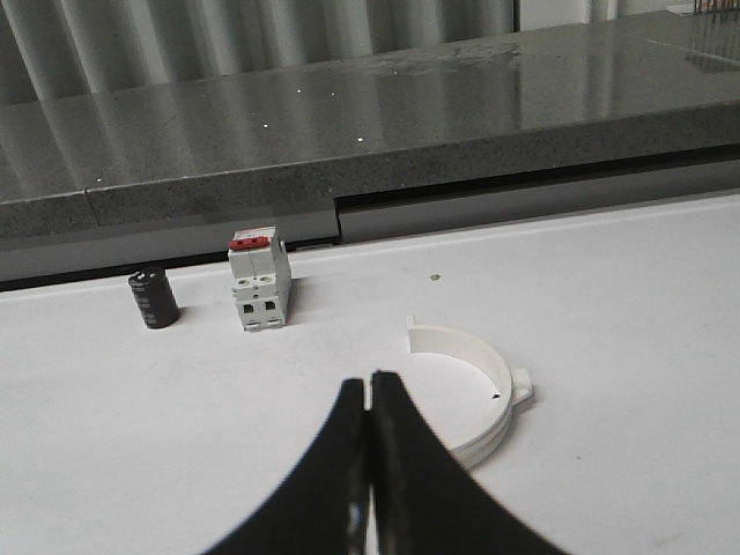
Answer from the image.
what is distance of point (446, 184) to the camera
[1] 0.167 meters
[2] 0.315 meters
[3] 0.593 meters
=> 3
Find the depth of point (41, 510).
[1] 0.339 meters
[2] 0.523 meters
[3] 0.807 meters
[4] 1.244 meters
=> 1
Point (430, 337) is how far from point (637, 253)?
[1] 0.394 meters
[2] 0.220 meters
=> 2
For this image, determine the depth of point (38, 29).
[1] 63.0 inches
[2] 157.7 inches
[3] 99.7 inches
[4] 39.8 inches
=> 4
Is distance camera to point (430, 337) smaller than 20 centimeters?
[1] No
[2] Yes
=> 1
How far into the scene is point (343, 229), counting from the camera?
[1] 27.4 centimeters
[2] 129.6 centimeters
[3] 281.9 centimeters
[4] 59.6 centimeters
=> 4
